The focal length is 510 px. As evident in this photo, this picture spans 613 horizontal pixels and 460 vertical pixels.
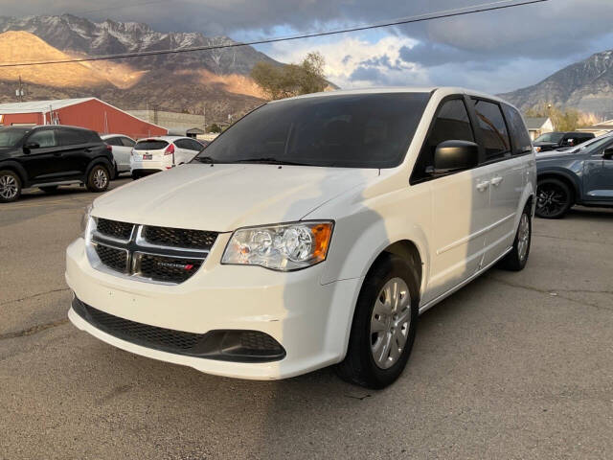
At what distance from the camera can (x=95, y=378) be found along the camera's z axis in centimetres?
311

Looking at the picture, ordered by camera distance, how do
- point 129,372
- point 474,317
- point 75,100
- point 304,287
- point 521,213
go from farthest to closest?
point 75,100 → point 521,213 → point 474,317 → point 129,372 → point 304,287

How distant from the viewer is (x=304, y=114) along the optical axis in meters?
4.02

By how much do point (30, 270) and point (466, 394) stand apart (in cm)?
473

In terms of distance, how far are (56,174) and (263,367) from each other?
1184 cm

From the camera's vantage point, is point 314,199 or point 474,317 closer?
point 314,199

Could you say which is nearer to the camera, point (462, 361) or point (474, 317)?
point (462, 361)

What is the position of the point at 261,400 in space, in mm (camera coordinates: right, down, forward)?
(-255, 954, 2887)

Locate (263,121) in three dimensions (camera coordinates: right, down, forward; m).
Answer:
(-0.35, -0.90, 4.24)

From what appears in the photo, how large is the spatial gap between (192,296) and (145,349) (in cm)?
46

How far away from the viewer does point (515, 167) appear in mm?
5043

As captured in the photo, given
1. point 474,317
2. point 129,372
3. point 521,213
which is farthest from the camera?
point 521,213

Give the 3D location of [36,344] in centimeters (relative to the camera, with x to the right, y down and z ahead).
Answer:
(-189, 80, 360)

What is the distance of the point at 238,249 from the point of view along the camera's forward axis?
2.48 m

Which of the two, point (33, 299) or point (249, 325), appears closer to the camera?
point (249, 325)

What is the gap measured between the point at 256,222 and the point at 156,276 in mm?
592

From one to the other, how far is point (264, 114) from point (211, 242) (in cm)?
215

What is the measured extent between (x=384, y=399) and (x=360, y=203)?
111 centimetres

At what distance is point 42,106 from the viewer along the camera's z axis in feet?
150

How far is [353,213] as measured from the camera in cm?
266

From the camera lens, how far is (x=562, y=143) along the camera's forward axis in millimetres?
21359

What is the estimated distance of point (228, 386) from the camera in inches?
119

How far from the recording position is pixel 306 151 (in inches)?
141
